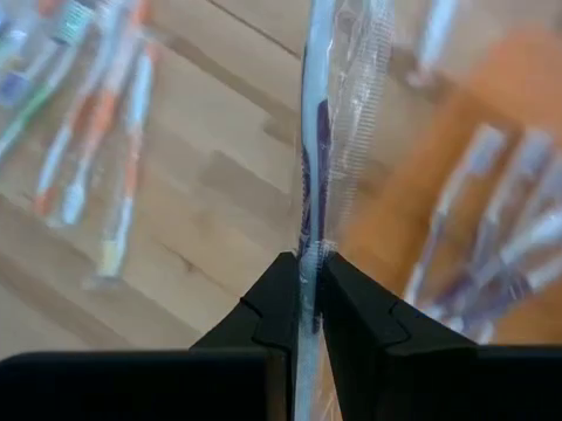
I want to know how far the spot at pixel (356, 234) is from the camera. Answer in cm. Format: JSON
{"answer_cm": 28.4}
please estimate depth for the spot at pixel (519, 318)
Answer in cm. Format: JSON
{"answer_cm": 27.6}
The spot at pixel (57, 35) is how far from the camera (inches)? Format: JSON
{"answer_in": 11.4}
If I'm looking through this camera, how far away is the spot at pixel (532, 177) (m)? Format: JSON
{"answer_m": 0.253}
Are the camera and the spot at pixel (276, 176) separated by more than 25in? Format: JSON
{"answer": false}
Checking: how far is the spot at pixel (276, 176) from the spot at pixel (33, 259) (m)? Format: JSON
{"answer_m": 0.220}
